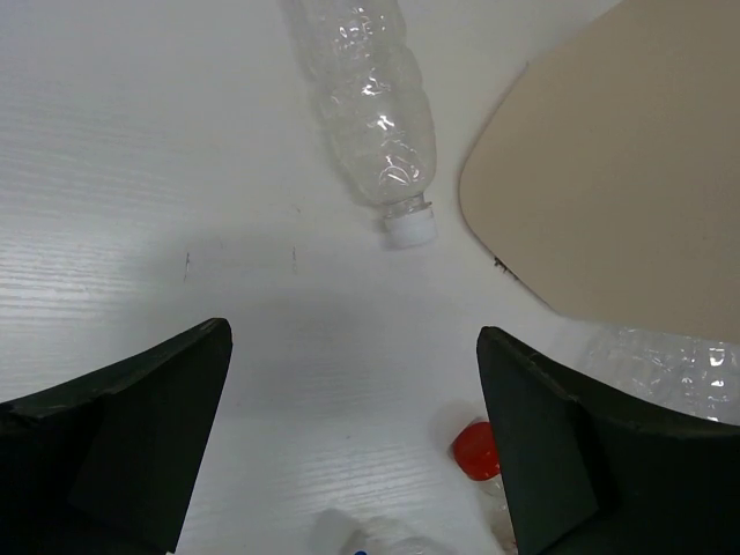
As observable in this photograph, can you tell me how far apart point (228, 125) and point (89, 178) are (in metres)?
0.081

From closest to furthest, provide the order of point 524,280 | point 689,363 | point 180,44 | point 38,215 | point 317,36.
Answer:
point 38,215 < point 180,44 < point 317,36 < point 524,280 < point 689,363

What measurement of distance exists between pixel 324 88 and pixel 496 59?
0.149 m

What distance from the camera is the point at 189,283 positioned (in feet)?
0.858

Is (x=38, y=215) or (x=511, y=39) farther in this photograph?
(x=511, y=39)

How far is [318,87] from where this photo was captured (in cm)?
29.3

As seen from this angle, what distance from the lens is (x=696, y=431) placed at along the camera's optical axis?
0.060m

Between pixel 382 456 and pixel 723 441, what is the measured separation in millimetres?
287

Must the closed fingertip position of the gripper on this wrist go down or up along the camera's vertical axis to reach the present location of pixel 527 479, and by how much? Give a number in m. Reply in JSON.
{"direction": "down", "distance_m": 0.028}

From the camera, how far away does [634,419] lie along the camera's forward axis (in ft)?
0.237

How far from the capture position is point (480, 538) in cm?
34.6

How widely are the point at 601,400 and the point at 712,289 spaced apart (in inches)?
6.98

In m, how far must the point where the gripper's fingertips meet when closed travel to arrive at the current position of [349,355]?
0.156

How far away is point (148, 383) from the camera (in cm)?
9.7

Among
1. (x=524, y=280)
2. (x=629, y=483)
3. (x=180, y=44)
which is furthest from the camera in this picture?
(x=524, y=280)

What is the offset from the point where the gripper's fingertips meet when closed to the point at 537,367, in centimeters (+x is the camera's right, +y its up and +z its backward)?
(4.4, -0.3, 4.7)

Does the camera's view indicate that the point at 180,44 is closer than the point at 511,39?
Yes

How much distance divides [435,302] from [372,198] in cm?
8.8

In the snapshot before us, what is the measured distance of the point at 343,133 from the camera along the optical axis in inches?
11.74

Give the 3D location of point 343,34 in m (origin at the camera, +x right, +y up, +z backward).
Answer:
(-0.017, 0.161, -0.294)

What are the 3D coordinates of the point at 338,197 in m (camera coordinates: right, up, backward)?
(-0.021, 0.056, -0.299)

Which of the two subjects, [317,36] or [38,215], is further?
[317,36]

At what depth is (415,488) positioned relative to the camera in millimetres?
323

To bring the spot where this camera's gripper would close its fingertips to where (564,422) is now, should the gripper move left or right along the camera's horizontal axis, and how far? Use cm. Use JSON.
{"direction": "right", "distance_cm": 4.2}

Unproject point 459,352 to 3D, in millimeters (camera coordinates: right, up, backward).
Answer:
(67, -52, -338)

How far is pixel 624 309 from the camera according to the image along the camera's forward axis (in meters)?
0.271

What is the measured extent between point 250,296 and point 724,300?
0.249m
